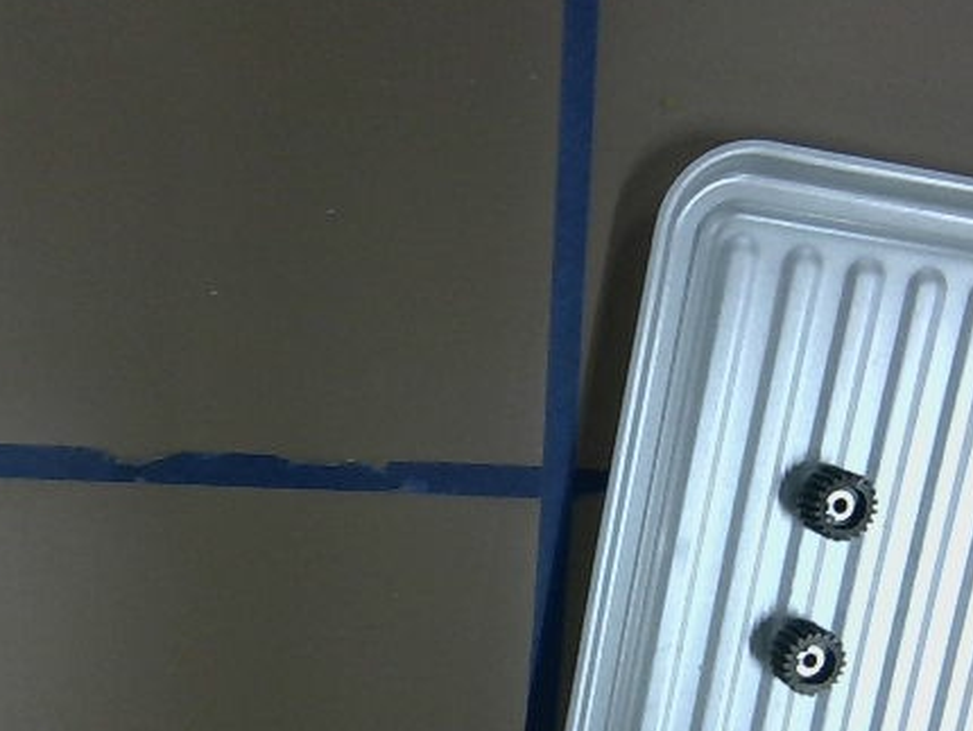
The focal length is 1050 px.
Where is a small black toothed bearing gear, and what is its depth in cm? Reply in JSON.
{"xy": [811, 664], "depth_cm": 33.0}
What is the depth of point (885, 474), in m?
0.33
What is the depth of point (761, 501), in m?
0.33
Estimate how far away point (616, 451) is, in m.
0.31
